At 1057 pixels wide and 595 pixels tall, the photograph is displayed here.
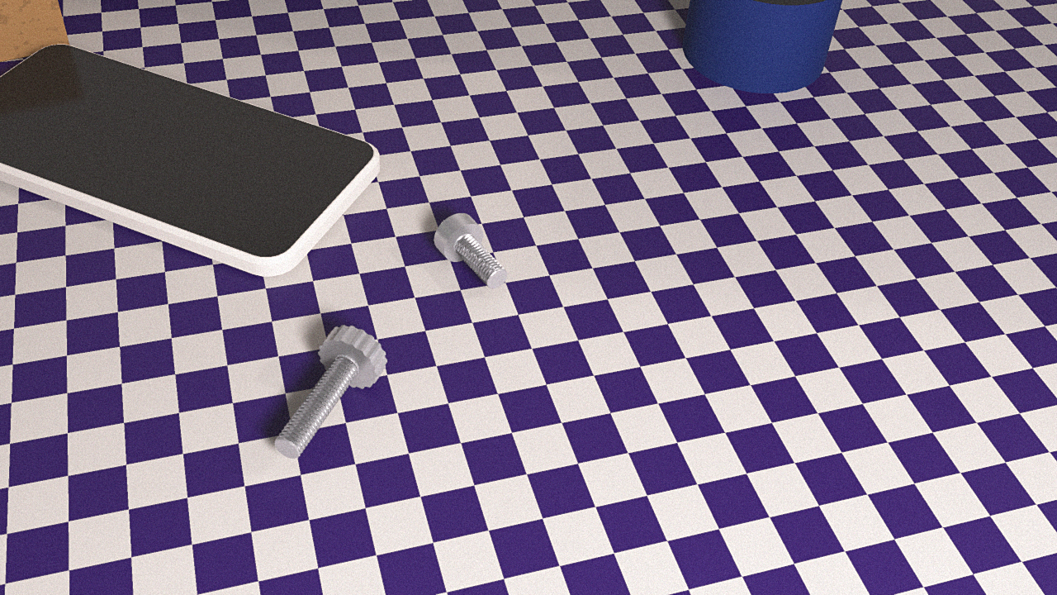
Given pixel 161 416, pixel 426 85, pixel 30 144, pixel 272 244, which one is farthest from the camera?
pixel 426 85

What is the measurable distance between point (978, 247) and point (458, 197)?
183mm

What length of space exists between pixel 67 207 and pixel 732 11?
25.5cm

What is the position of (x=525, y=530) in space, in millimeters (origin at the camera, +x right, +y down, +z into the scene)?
(-1, 62, 299)

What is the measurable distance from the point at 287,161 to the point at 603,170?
4.47 inches

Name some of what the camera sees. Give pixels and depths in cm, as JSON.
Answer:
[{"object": "bolt", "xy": [468, 248], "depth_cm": 36.1}]

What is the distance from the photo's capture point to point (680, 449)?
32.1cm

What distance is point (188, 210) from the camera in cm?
37.1

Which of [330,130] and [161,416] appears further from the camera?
[330,130]

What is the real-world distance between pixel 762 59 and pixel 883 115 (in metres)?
0.054

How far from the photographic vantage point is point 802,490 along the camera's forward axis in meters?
0.313

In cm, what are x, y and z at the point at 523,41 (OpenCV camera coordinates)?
(-0.2, -10.8, 47.1)

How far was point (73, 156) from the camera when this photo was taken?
38.7 cm

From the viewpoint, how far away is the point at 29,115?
0.403m

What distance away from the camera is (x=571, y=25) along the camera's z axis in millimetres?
483

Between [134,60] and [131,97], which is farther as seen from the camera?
[134,60]

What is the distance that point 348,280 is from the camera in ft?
1.191

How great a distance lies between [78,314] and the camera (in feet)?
1.134
